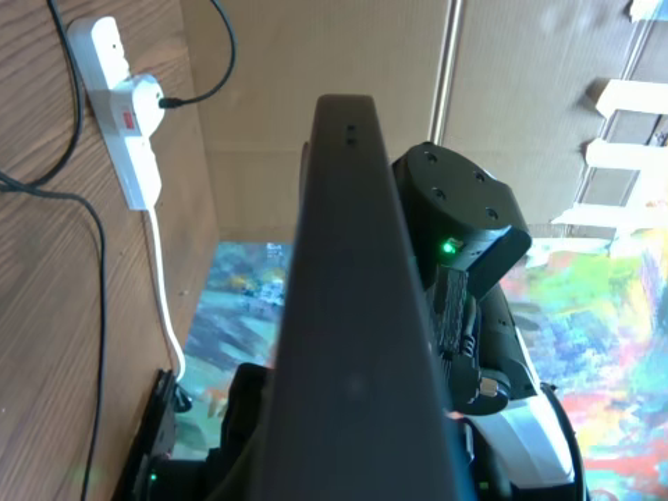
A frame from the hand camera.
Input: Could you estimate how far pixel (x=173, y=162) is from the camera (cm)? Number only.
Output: 67.3
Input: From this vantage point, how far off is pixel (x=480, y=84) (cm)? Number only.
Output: 79.6
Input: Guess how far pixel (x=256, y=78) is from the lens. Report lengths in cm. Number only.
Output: 76.9
